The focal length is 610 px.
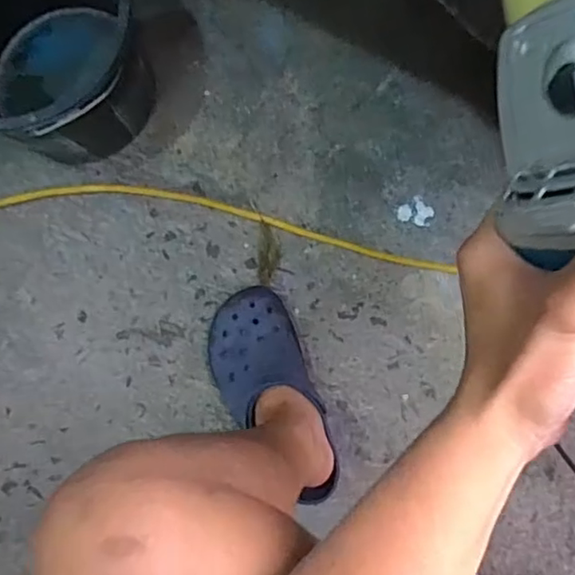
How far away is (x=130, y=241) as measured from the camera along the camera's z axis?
2.872 feet

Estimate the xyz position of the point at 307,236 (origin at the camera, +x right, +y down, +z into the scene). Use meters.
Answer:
(0.029, -0.073, 0.863)

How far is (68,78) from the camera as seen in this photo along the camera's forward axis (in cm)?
90.5

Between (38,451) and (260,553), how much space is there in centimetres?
60.2

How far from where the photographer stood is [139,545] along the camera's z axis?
12.12 inches

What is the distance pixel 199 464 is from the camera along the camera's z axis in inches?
15.17

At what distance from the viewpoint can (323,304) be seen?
85.3 cm

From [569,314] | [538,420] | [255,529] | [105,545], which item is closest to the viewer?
[569,314]

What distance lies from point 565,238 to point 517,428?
0.088 m

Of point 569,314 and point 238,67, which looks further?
point 238,67

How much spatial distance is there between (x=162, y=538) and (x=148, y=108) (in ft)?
2.323

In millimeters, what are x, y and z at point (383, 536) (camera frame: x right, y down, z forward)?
(45, 117, 283)

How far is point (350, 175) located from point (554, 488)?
0.507 metres

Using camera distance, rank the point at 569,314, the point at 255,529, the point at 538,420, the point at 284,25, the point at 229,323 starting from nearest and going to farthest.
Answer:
1. the point at 569,314
2. the point at 538,420
3. the point at 255,529
4. the point at 229,323
5. the point at 284,25

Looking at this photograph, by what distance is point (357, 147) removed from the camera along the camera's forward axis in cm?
86.6

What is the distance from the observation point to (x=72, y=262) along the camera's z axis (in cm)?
87.5

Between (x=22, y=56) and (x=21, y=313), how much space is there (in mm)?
376

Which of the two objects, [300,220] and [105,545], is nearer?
[105,545]

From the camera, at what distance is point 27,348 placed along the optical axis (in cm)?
85.7

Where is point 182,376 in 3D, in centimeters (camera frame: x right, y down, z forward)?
(-14.5, 12.3, 83.7)

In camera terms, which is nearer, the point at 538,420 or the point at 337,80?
the point at 538,420

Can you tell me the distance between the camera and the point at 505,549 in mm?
780

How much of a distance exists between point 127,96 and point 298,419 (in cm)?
45.7
